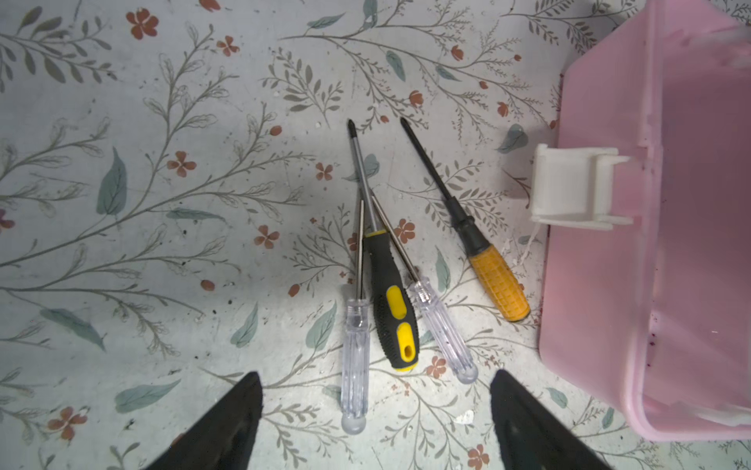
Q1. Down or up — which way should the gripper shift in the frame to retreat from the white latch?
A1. down

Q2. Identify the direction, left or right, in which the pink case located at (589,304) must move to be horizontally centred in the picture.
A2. left

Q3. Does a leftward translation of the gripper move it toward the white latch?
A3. No.

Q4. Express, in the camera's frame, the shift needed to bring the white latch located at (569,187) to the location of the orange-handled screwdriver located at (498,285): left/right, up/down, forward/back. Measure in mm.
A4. left: 41, down: 63, forward: 14

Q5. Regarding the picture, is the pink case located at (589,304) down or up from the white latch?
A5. down

